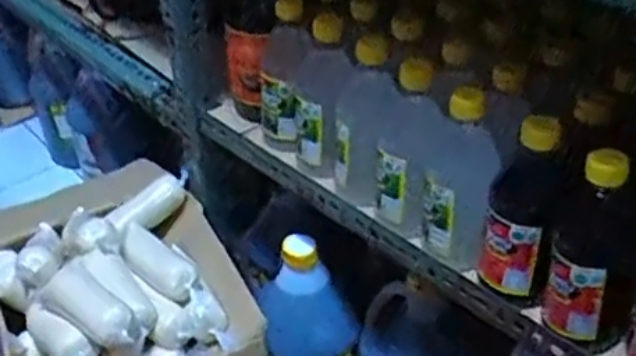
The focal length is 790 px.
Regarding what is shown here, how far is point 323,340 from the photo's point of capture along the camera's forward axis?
93.4 centimetres

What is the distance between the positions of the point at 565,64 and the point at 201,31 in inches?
18.70

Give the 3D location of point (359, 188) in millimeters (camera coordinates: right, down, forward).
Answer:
(41, 10, 778)

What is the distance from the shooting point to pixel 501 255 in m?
0.67

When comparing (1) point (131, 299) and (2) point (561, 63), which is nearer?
(2) point (561, 63)

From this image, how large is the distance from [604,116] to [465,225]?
6.01 inches

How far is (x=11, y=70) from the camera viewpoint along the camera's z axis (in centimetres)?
164.4

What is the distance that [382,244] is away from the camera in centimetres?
76.7

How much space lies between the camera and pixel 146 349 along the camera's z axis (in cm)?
87.0

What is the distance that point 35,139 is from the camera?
5.478 feet

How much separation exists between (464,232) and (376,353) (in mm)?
322

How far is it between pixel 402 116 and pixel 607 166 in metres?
0.20

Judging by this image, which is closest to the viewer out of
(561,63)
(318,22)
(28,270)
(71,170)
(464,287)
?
(561,63)

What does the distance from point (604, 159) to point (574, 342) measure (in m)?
0.16

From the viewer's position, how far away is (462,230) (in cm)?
69.0

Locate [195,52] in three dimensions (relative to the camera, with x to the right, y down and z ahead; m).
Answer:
(-0.148, -0.152, 0.944)

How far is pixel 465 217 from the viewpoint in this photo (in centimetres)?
68.2

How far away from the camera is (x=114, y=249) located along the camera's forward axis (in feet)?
3.02

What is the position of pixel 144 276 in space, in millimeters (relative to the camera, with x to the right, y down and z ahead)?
(-203, 114, 903)

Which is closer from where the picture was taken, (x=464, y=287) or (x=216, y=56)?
(x=464, y=287)

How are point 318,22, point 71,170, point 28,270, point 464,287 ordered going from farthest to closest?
point 71,170
point 28,270
point 318,22
point 464,287

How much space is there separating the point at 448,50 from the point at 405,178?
0.410ft

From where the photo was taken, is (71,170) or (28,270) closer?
(28,270)
